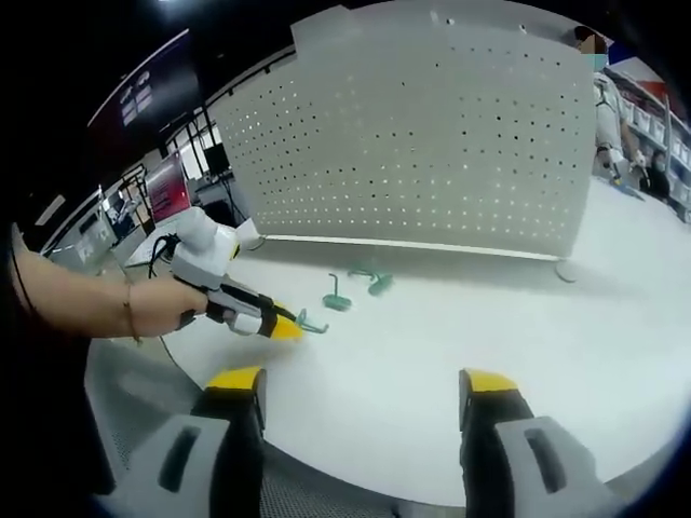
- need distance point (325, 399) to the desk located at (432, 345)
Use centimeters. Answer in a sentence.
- The distance of point (325, 399) from the desk located at (432, 345) is about 14.0 cm.
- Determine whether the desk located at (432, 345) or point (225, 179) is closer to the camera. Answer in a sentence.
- In the depth comparison of the desk located at (432, 345) and point (225, 179), the closer one is the desk located at (432, 345).
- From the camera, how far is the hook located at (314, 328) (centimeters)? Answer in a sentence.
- From where the picture was taken, the hook located at (314, 328) is about 31.0 cm away.
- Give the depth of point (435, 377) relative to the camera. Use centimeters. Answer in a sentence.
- The camera sees point (435, 377) at a depth of 22.0 cm.
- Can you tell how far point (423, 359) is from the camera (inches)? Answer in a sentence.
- From the viewpoint of this photo, point (423, 359) is 9.5 in away.
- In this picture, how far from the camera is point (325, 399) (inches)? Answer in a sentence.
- Point (325, 399) sits 8.7 in from the camera.
